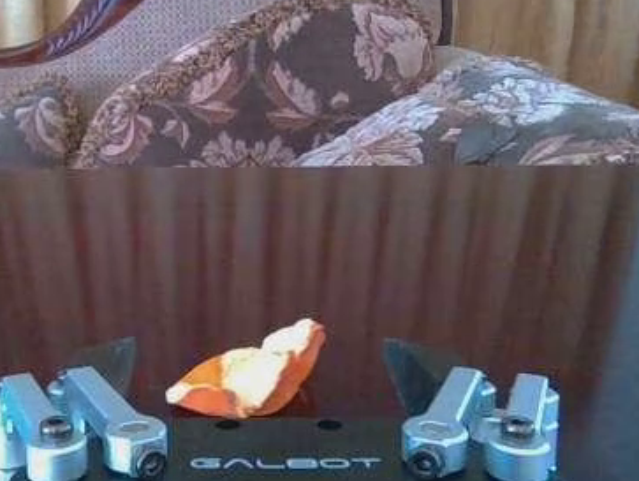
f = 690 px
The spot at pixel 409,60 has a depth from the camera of 1.38 m.
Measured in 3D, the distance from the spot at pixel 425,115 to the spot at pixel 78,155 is 0.70 m.
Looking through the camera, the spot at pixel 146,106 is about 1.32 m away.
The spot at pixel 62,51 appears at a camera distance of 1.50 m.
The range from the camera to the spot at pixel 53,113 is 1.37 m.
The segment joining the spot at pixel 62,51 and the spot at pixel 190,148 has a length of 0.46 m.
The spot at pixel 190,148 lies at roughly 1.33 m from the camera.
